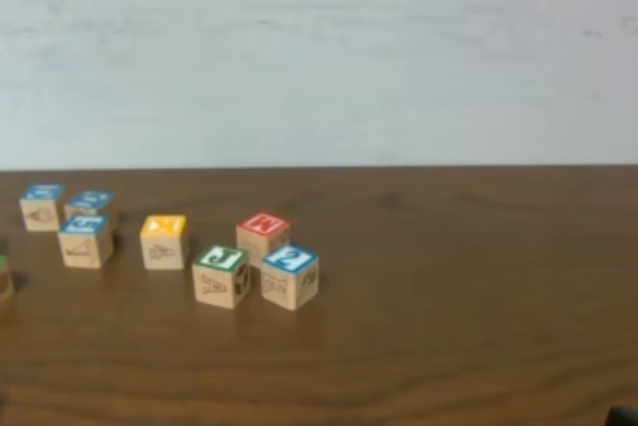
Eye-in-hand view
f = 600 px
Operator: what depth is the yellow-faced cube @ (163, 232) at
A: 44 cm
B: 68 cm
Robot: A
Operator: I need the width of the yellow-faced cube @ (163, 232).
A: 3 cm
B: 5 cm
Robot: A
